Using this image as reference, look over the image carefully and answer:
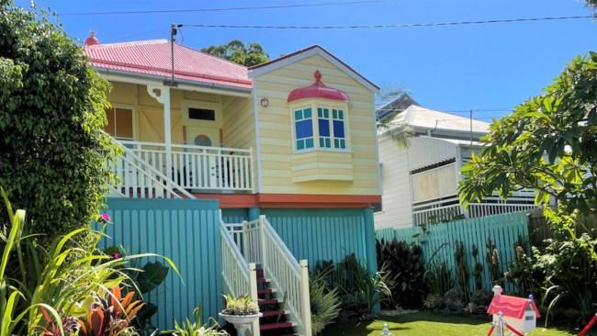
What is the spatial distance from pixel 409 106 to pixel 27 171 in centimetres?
2059

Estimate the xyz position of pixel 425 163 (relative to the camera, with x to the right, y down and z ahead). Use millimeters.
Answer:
(4671, -152, 19516)

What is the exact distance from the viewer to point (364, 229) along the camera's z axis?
43.3ft

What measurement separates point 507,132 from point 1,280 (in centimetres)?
606

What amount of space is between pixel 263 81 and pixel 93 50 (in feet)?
13.6

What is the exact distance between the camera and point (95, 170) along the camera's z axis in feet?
20.1

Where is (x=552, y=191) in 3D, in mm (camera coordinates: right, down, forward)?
(3769, 348, 7887)

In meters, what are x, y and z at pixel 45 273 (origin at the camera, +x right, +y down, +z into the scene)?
(-2.40, 1.00, 5.03)

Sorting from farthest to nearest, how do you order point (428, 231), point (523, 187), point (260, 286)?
point (428, 231) → point (260, 286) → point (523, 187)

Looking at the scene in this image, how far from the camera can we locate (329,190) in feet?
40.8

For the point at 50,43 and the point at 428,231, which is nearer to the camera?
the point at 50,43

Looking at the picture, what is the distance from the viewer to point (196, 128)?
1362 centimetres

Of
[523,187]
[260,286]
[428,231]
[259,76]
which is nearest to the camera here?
[523,187]

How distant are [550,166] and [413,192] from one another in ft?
41.7

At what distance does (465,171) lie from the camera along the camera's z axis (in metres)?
7.77

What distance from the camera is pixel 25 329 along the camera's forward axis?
5.18 meters

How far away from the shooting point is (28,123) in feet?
18.3

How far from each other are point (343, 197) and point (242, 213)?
2.45 meters

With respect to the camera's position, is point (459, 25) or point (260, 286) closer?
point (260, 286)

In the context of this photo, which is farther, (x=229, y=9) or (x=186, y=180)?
(x=229, y=9)

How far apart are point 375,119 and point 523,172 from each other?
6594 mm

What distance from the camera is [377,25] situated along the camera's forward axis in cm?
1423

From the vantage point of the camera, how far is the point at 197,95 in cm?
1365
